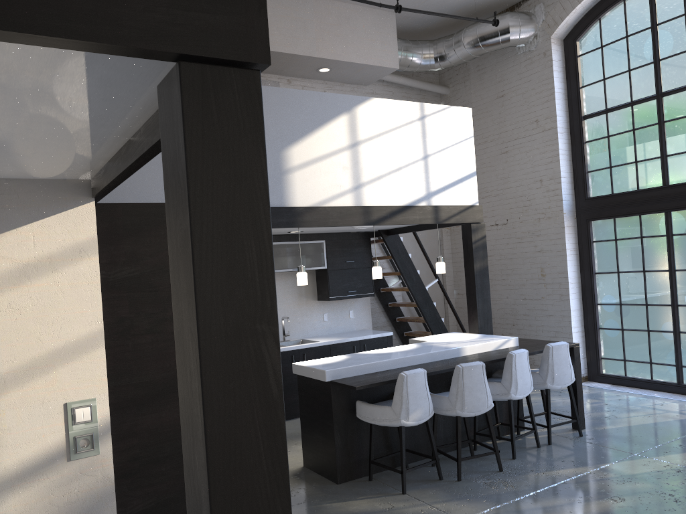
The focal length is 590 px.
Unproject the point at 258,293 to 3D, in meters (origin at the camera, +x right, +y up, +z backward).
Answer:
(-0.16, -0.05, -1.13)

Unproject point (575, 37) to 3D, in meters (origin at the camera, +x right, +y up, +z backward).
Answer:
(3.16, 3.11, -8.05)

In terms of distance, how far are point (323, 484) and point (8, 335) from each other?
3165mm

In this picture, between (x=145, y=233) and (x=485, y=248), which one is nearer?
(x=145, y=233)

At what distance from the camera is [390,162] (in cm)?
607

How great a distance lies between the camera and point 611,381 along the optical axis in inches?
311

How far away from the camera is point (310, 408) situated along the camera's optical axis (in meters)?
5.29

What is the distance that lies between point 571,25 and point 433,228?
348cm

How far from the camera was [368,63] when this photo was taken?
829cm

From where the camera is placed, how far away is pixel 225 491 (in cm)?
108

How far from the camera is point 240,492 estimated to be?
1.09m

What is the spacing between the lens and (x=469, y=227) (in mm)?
6625

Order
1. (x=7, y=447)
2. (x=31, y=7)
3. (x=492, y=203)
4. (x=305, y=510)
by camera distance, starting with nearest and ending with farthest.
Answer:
(x=31, y=7) → (x=7, y=447) → (x=305, y=510) → (x=492, y=203)

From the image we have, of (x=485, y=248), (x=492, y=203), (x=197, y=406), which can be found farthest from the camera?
(x=492, y=203)

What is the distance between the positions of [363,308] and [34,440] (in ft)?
20.6

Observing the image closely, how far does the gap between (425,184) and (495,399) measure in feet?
7.65

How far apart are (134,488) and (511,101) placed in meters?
7.69

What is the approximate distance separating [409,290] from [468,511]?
173 inches

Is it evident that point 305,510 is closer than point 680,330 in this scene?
Yes

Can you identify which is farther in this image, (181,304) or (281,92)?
(281,92)

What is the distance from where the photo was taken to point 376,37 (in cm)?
838

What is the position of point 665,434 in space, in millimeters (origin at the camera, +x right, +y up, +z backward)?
(3064, -1602, -5642)

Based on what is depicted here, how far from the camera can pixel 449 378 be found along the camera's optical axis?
5618 millimetres
